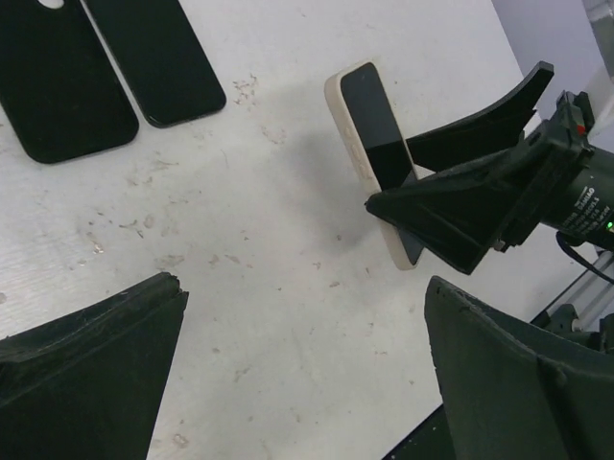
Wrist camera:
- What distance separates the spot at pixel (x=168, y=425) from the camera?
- roughly 27.8cm
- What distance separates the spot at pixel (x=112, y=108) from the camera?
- roughly 30.5cm
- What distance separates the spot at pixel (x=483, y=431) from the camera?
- roughly 9.2cm
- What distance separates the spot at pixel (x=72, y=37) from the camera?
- roughly 30.2cm
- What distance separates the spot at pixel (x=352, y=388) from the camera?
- roughly 35.9cm
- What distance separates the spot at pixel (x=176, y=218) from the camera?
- roughly 31.5cm
